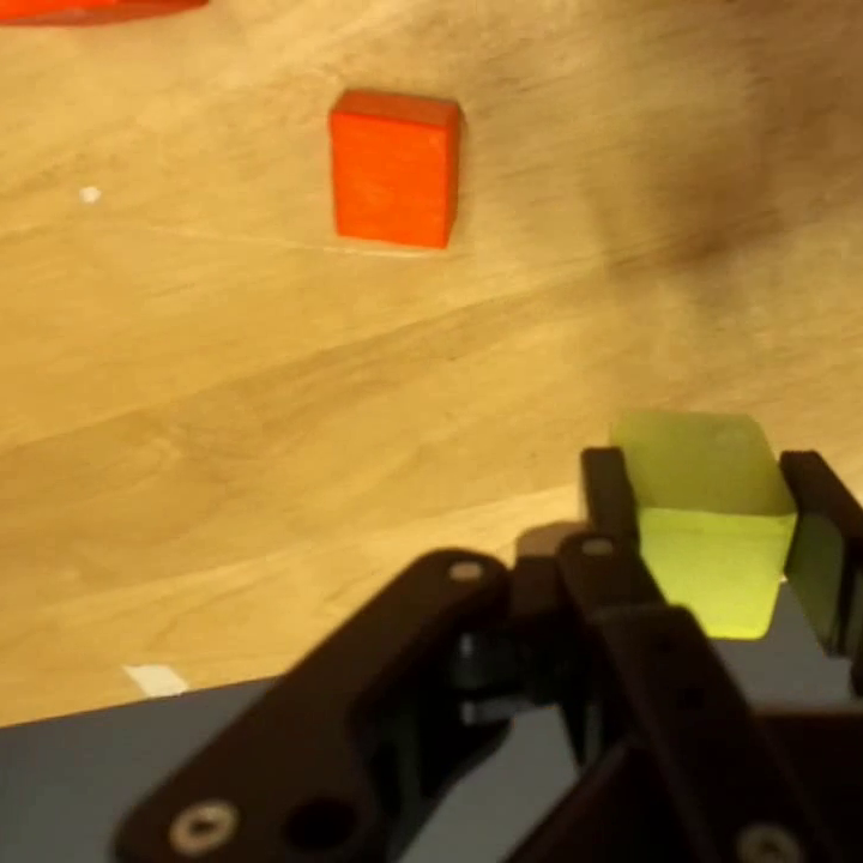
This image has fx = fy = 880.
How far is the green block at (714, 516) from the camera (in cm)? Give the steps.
Physical size ≈ 4.4 cm
Edge pixels: (688, 414), (745, 637)
Size in the image = √((745 - 688)² + (637 - 414)²) = 230 px
Depth = focal length · physical size / size in the image = 880 · 4.4 / 230 = 16.8 cm
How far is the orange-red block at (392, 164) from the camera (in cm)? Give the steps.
Physical size ≈ 3.4 cm
Edge pixels: (389, 240), (396, 94)
Size in the image = √((396 - 389)² + (240 - 94)²) = 146 px
Depth = focal length · physical size / size in the image = 880 · 3.4 / 146 = 20.5 cm
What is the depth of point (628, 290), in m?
0.245
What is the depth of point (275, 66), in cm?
21.2
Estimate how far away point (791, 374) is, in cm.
26.0
